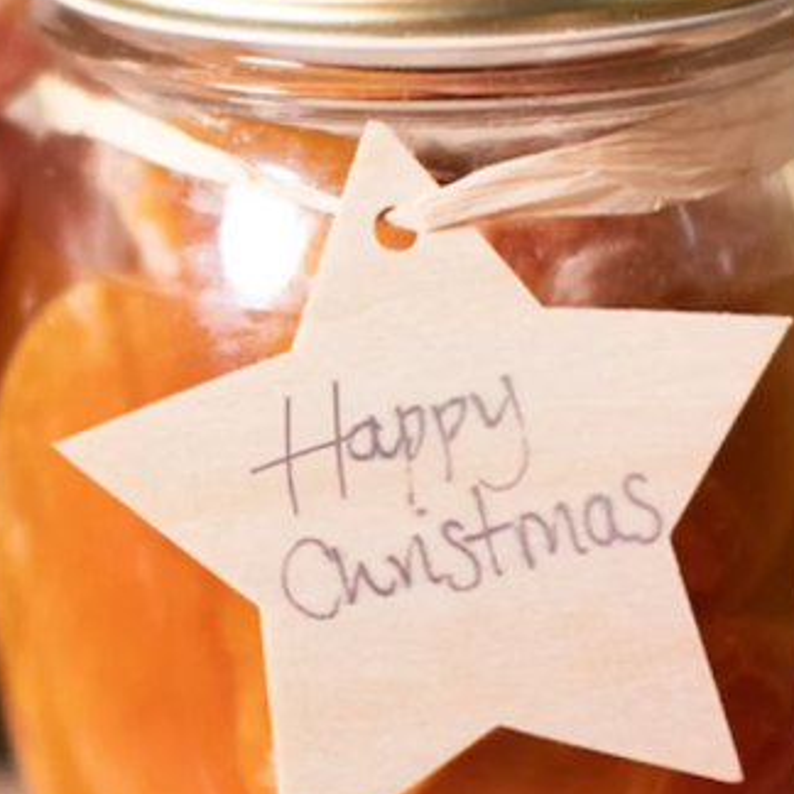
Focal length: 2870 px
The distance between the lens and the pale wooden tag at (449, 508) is 307 millimetres.
